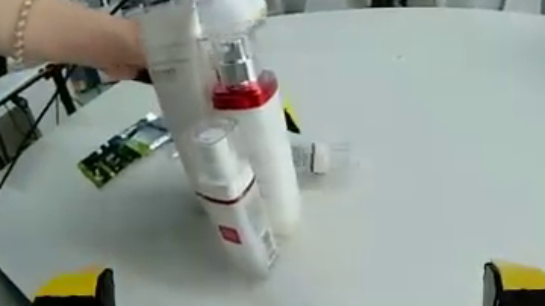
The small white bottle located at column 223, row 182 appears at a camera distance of 0.175 m.
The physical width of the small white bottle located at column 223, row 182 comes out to 0.034 m.
